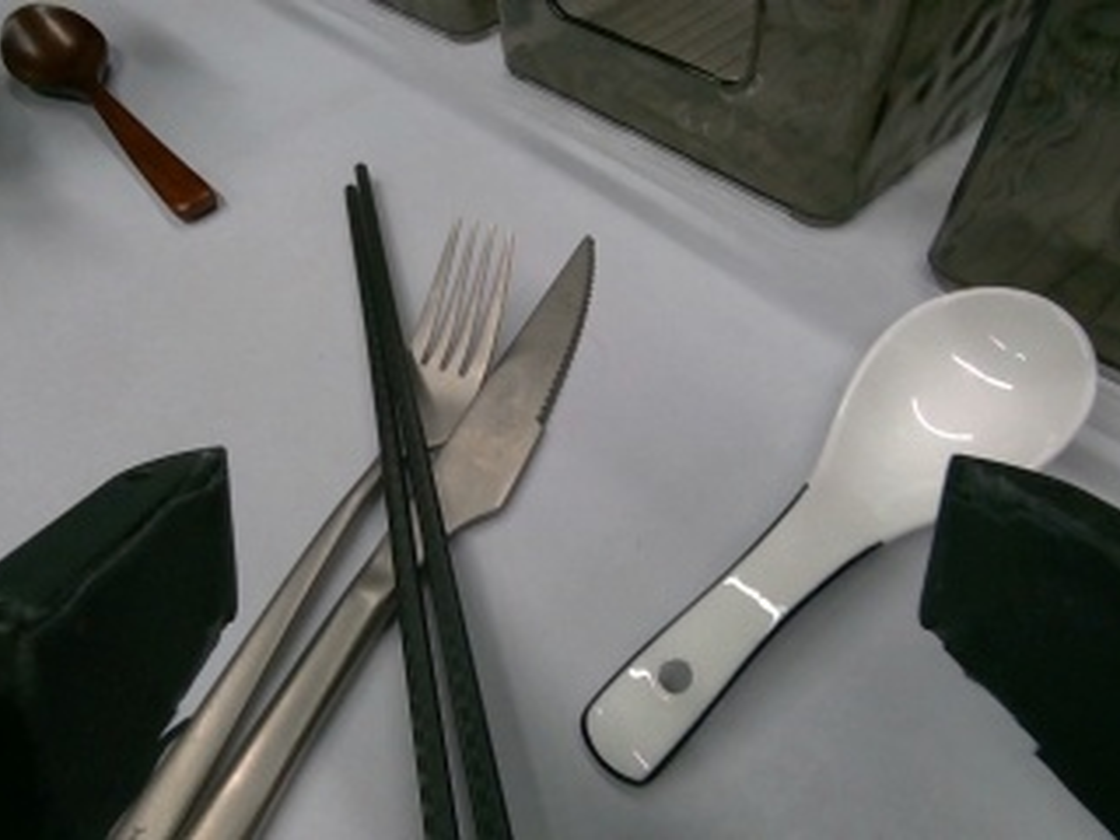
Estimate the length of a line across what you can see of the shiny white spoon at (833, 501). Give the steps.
Actual size ≈ 12.0 cm
Edge pixels: (620, 672), (1066, 316)
Size in the image = √((1066 - 620)² + (672 - 316)²) = 571 px
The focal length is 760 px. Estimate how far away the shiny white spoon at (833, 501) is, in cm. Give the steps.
Distance = focal length × actual size / size in the image = 760 × 12.0 / 571 = 16.0 cm
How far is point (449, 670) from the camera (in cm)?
15.0
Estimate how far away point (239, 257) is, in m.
0.246
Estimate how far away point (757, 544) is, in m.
0.151
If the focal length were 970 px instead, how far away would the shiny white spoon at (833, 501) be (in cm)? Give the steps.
Distance = focal length × actual size / size in the image = 970 × 12.0 / 571 = 20.4 cm
